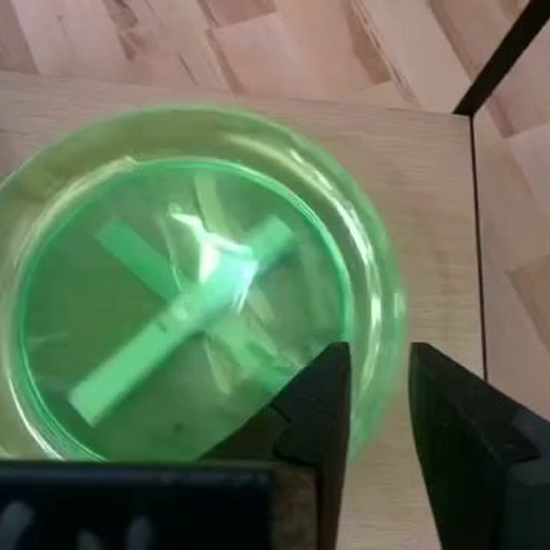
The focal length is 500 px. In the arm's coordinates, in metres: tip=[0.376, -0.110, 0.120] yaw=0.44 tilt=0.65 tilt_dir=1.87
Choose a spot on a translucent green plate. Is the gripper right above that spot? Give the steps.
Translucent green plate: at (177, 298)
Where the gripper would land: (334, 400)
Offset right in the image ~ -0.066 m
Offset up in the image ~ 0.036 m
Image right, in the arm's axes = (cos(yaw), sin(yaw)) = (cos(0.44), sin(0.44)) = (0.905, 0.426)
Image up, in the arm's axes = (-sin(yaw), cos(yaw)) = (-0.426, 0.905)
Move = offset right * image right + offset up * image up = -0.066 * (0.905, 0.426) + 0.036 * (-0.426, 0.905) = (-0.075, 0.004) m
New position = tip + move = (0.376, -0.110) + (-0.075, 0.004) = (0.301, -0.106) m
Distance to move = sqrt((-0.075)**2 + 0.004**2) = 0.075 m
Lined up (within 0.02 m)? 0.075 >= 0.02, so no
